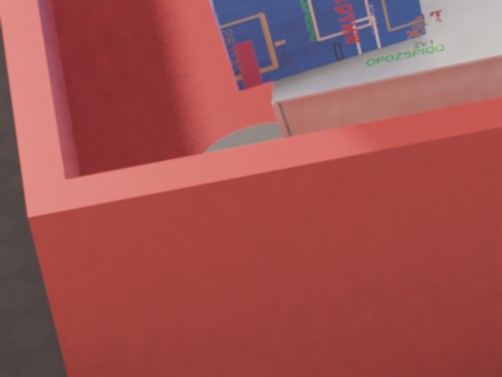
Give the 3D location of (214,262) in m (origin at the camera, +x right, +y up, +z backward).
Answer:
(-0.011, -0.022, -0.606)

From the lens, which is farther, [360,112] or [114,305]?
[360,112]

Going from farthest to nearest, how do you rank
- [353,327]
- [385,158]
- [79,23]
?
[79,23]
[353,327]
[385,158]

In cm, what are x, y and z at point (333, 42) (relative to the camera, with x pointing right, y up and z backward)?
(2.6, 4.7, -65.8)

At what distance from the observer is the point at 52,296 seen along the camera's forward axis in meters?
0.60

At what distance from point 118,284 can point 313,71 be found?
10.8 centimetres

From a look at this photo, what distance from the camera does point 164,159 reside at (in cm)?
75.6

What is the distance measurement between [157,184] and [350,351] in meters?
0.10

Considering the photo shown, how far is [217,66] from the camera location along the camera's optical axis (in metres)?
0.79

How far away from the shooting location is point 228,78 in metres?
0.78

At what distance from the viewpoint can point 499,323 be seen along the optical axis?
2.128 ft

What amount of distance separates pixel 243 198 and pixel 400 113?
0.09m

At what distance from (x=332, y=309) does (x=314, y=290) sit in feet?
0.04

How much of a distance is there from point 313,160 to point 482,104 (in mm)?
53

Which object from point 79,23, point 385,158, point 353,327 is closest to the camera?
point 385,158

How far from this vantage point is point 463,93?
25.89 inches

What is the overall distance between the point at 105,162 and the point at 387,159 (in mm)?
194

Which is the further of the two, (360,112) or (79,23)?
(79,23)

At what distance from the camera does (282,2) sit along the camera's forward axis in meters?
0.64

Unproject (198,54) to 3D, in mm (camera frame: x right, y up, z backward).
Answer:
(-20, 52, -794)

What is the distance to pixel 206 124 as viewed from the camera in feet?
2.51

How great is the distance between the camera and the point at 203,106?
773mm
